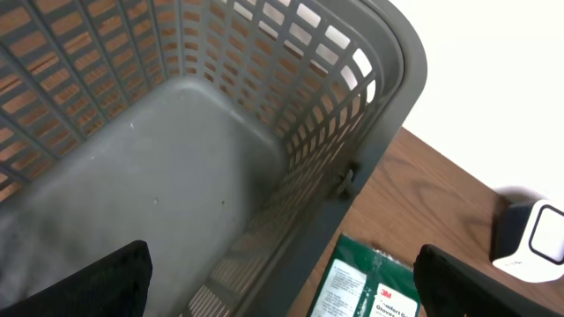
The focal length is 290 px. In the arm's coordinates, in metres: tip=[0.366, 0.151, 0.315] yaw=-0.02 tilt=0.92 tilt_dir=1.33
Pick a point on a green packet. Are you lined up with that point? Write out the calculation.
Green packet: at (367, 289)
Going straight down, the gripper lands at: (216, 280)
Error right in the image ~ 0.208 m
Error up in the image ~ -0.009 m
Image right, in the arm's axes = (cos(yaw), sin(yaw)) = (cos(-0.02), sin(-0.02)) = (1.000, -0.020)
Image up, in the arm's axes = (-sin(yaw), cos(yaw)) = (0.020, 1.000)
Move = error right * image right + error up * image up = 0.208 * (1.000, -0.020) + (-0.009) * (0.020, 1.000) = (0.208, -0.013) m
New position = tip + move = (0.366, 0.151) + (0.208, -0.013) = (0.574, 0.138) m
Length of the move = sqrt(0.208**2 + (-0.013)**2) = 0.208 m
Lined up (within 0.02 m)? 0.208 >= 0.02, so no
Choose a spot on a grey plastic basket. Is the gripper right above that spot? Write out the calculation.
Grey plastic basket: at (256, 137)
Going straight down, the gripper lands at: (216, 280)
Error right in the image ~ 0.040 m
Error up in the image ~ 0.207 m
Image right, in the arm's axes = (cos(yaw), sin(yaw)) = (cos(-0.02), sin(-0.02)) = (1.000, -0.020)
Image up, in the arm's axes = (-sin(yaw), cos(yaw)) = (0.020, 1.000)
Move = error right * image right + error up * image up = 0.040 * (1.000, -0.020) + 0.207 * (0.020, 1.000) = (0.044, 0.206) m
New position = tip + move = (0.366, 0.151) + (0.044, 0.206) = (0.410, 0.357) m
Length of the move = sqrt(0.044**2 + 0.206**2) = 0.211 m
Lined up (within 0.02 m)? 0.211 >= 0.02, so no
